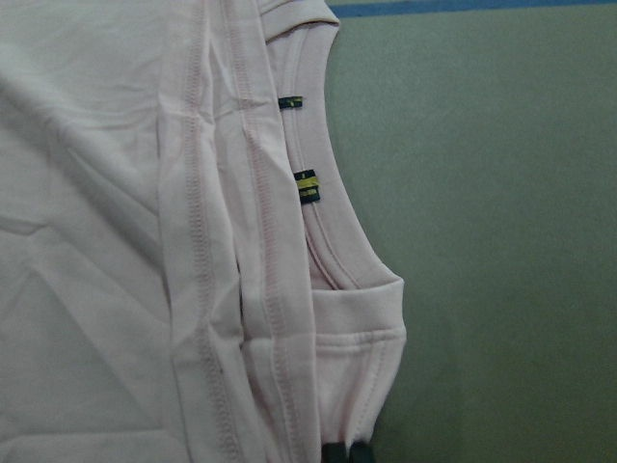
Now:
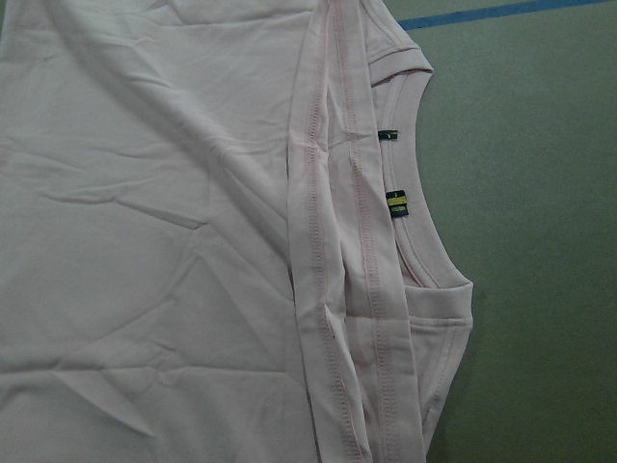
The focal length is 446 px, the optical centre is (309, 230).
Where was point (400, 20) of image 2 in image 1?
[334, 5]
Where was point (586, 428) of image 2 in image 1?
out of view
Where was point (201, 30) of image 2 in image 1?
out of view
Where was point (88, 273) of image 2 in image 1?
out of view
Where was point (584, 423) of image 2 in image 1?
out of view
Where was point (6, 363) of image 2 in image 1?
out of view
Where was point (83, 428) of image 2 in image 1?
out of view
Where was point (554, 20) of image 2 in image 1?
[519, 19]
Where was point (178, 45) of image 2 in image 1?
out of view
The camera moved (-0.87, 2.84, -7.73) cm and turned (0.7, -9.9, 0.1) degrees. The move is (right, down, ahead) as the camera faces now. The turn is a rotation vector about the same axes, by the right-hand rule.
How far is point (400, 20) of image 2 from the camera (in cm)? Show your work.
In image 1: (334, 5)
Lens distortion: small
Corrected for the turn = (334, 5) rotated by (-0.7, 9.9, -0.1) degrees = (412, 6)
Disparity in y = 6 − 20 = -14 px
Pixels from centre = 6 − 230 = -224 px
Depth = (focal length × move down − pixels from centre × move ahead) ÷ disparity = (446 × 2.84 − (-224) × (-7.73)) ÷ (-14) = (1266.64 − 1731.52) ÷ (-14) = -464.88 ÷ (-14) = 33.2 cm
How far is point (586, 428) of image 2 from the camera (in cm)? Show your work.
In image 1: out of view, so can't triangulate
Depth by eye ≈ 21.6 cm
